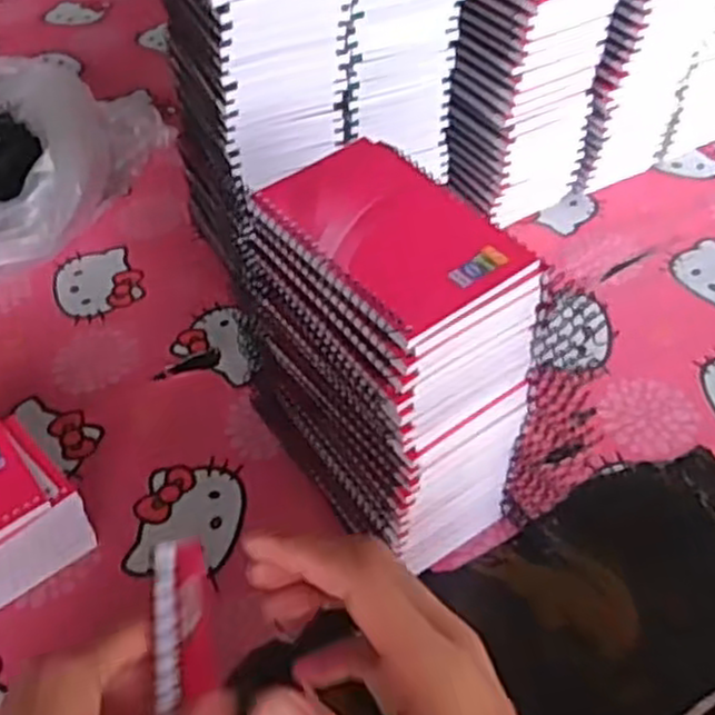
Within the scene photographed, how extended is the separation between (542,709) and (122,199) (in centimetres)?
54.5

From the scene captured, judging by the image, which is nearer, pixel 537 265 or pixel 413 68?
pixel 537 265

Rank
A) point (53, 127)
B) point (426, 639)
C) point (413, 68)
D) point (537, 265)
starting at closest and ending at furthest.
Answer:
point (426, 639) → point (537, 265) → point (413, 68) → point (53, 127)

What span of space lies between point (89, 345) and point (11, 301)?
0.095m

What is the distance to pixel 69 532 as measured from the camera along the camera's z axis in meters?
0.534

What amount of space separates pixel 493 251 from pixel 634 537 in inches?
9.41

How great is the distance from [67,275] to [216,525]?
28.7 centimetres

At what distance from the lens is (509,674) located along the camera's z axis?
49.9 cm

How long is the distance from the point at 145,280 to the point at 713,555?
1.519 feet

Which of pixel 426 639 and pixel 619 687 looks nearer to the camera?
pixel 426 639

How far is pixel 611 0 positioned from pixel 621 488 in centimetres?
35.2

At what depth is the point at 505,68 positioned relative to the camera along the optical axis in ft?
2.028

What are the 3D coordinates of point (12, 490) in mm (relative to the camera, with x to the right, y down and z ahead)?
(-207, 79, 495)

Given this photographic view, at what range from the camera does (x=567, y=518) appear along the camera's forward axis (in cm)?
55.4

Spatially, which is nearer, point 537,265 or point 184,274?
point 537,265

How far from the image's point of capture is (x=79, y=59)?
38.17 inches

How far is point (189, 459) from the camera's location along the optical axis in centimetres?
58.2

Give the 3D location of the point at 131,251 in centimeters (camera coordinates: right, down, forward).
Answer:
(-20.4, -9.5, 72.7)

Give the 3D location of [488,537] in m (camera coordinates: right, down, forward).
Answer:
(0.080, 0.110, 0.551)

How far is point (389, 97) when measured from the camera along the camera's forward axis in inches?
24.81

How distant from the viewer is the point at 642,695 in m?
0.490

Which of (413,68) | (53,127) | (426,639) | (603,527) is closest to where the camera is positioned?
(426,639)

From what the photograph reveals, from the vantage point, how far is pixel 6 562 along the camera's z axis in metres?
0.528
